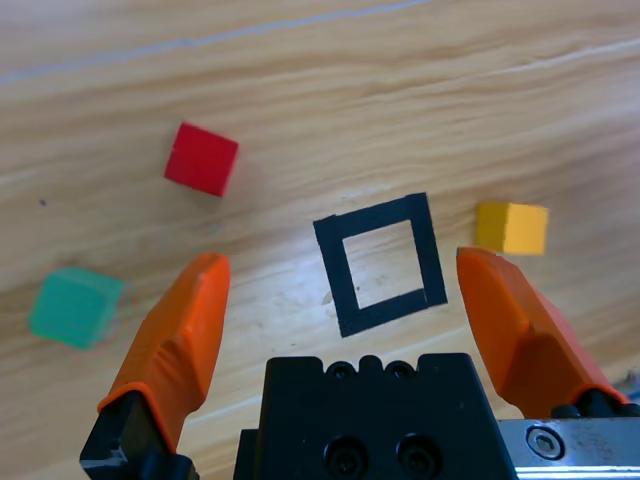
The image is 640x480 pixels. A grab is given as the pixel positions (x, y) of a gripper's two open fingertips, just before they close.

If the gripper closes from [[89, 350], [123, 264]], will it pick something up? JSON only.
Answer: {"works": true}

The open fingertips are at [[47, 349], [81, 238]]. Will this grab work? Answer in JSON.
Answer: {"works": true}

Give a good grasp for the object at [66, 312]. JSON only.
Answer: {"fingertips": [[70, 253], [110, 343]]}

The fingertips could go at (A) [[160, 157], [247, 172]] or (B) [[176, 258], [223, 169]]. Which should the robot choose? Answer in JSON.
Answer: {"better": "A", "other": "finger_hits_object"}

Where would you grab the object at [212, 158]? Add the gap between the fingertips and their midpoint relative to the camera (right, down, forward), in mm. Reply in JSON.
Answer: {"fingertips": [[162, 150], [245, 178]], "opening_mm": 62, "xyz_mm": [-84, -58, 292]}

